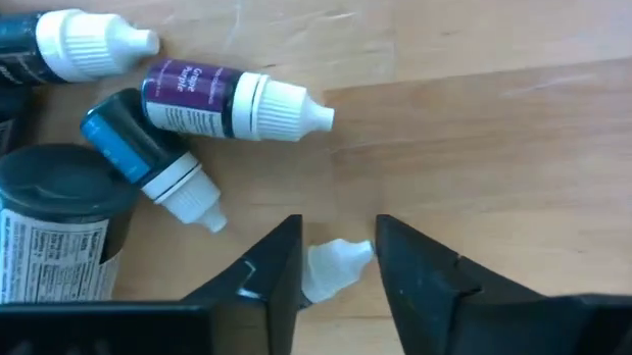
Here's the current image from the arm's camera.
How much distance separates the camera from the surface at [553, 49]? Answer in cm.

8.5 centimeters

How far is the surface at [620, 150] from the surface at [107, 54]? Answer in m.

0.141 meters

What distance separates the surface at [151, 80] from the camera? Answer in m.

0.083 meters

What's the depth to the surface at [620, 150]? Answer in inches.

3.7 inches

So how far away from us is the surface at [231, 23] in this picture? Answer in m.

0.090 meters

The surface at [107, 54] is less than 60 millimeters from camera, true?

No

